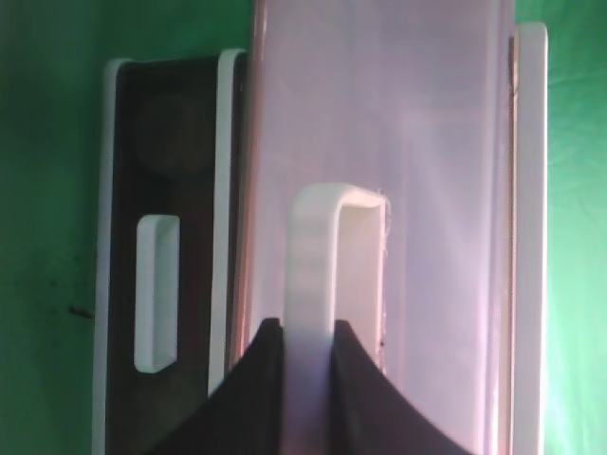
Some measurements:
Which lies at the greater depth: the spot at [130, 434] or the spot at [590, 204]?
A. the spot at [590, 204]
B. the spot at [130, 434]
A

Give me the direct distance from the spot at [161, 151] to the spot at [171, 19].
A. 27.3 cm
B. 45.7 cm
C. 9.8 cm
D. 16.4 cm
D

Between the spot at [208, 187] and the spot at [590, 204], what's the distance?
A. 37.6 cm
B. 79.6 cm
A

closer one? the spot at [82, 100] / the spot at [151, 298]
A. the spot at [82, 100]
B. the spot at [151, 298]
B

Of the spot at [208, 187] and the spot at [171, 19], which lies nearer to the camera?
A. the spot at [208, 187]
B. the spot at [171, 19]
A

How far is the spot at [130, 434] to the spot at [82, 100]?
A. 44.8 cm
B. 21.1 cm
C. 10.0 cm
D. 94.9 cm
B

